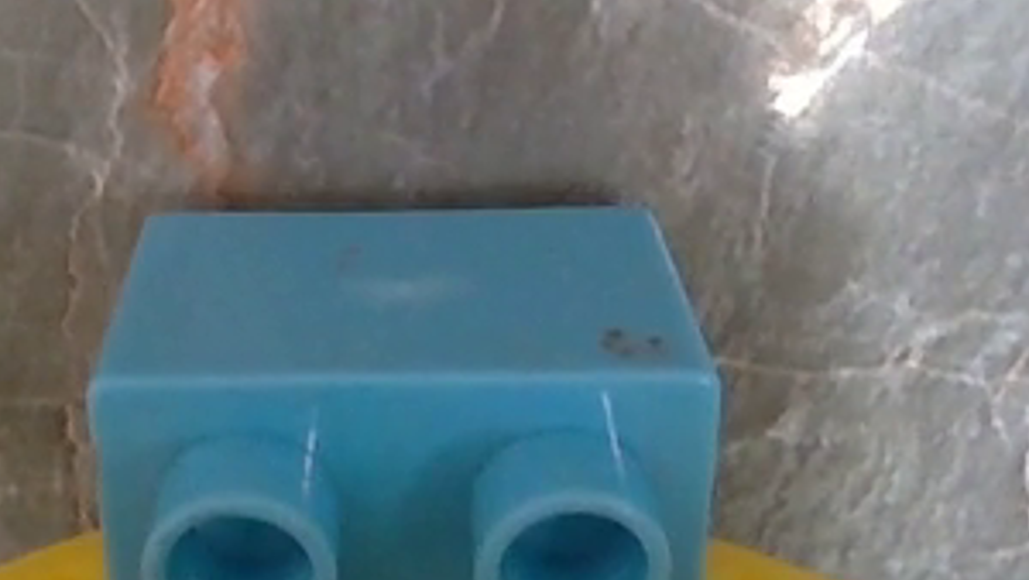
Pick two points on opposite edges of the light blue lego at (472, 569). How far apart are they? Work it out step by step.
True size ≈ 3.1 cm
Endpoints: (108, 569), (701, 569)
Apparent size = 701 − 108 = 593 px
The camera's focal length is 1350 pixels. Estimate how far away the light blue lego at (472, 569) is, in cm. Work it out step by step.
Depth = focal length × true size ÷ apparent size = 1350 × 3.1 ÷ 593 = 7.1 cm
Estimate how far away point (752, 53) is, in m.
0.083
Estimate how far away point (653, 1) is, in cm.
8.2
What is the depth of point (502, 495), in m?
0.066
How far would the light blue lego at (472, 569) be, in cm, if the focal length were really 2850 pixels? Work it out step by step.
Depth = focal length × true size ÷ apparent size = 2850 × 3.1 ÷ 593 = 14.9 cm
